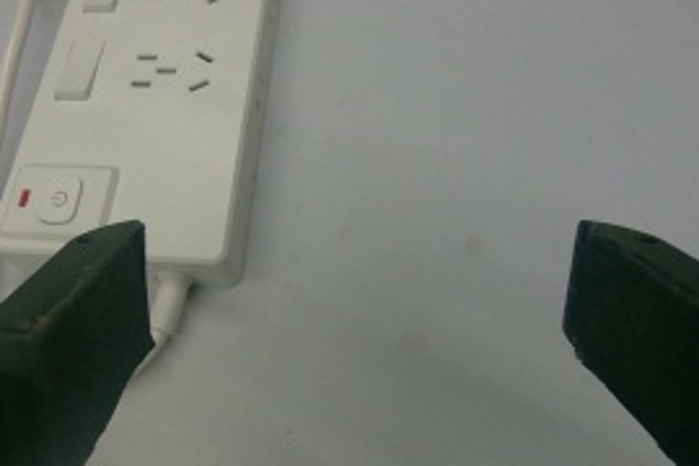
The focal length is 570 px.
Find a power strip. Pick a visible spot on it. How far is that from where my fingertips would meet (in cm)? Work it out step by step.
Where the fingertips would meet: pixel (349, 249), depth ≈ 11.2 cm
Power strip: pixel (138, 146), depth ≈ 20.6 cm
Forward = object depth - fingertip depth = 20.6 - 11.2 = 9.4 cm
Right of the fingertips ≈ -6.9 cm
Down from the fingertips ≈ -3.2 cm
Distance = √(forward² + right² + down²) = √(9.4² + (-6.9)² + (-3.2)²) = 12.1 cm
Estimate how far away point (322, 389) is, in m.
0.190
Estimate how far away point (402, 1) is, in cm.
25.5
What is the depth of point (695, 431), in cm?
7.2
